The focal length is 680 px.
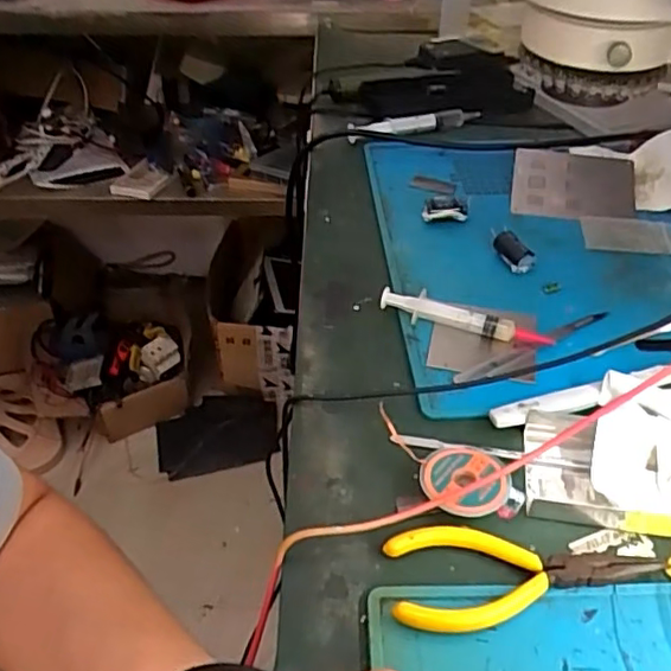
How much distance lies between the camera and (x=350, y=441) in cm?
38.5

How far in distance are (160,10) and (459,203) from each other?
569 millimetres

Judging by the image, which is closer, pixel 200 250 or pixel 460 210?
pixel 460 210

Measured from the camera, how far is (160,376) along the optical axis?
1383 mm

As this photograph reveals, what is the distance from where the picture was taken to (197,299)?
156.8cm

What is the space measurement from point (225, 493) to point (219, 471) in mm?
47

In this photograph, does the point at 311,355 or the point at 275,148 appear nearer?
the point at 311,355

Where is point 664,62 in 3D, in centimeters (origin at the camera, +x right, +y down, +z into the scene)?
(18.4, -15.3, 38.6)

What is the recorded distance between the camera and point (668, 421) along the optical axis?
36.7cm

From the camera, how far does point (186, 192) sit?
1.054 meters

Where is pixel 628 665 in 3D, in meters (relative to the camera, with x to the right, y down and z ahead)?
(0.126, 0.142, 0.289)

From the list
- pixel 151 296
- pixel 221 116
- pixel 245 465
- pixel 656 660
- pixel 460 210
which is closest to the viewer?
pixel 656 660

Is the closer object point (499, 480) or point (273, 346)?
point (499, 480)

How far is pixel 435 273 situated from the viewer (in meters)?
0.517

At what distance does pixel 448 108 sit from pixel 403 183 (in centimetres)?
13.4

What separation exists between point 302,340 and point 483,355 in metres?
0.118

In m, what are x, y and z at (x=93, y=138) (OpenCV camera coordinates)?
(-0.412, -0.335, 1.172)

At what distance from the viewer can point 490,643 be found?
0.294 meters

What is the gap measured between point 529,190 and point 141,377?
985 mm

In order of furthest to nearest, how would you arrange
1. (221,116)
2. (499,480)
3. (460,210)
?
1. (221,116)
2. (460,210)
3. (499,480)

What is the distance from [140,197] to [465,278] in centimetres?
67.6

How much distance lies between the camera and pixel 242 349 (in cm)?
134.0

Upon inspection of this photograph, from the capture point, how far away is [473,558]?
32.8 centimetres
